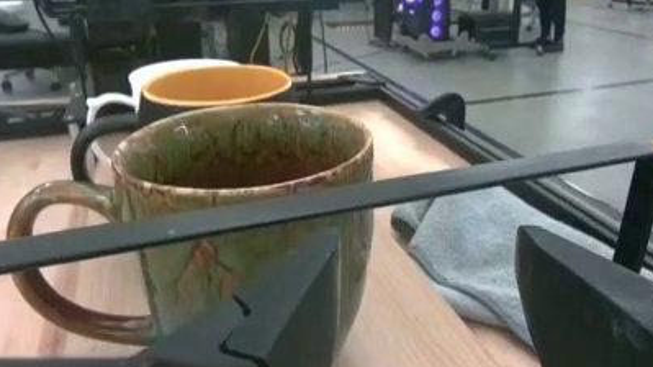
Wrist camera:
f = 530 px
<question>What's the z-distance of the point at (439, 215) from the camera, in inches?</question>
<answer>17.0 inches.</answer>
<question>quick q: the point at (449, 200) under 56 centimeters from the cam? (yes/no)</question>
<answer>yes</answer>
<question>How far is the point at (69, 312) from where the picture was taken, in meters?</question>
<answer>About 0.232 meters.</answer>
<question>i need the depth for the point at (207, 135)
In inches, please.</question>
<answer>It's about 10.0 inches away.</answer>
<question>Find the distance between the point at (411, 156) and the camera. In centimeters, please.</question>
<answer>About 60.4 centimeters from the camera.</answer>
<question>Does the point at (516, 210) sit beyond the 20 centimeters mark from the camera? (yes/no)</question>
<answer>yes</answer>
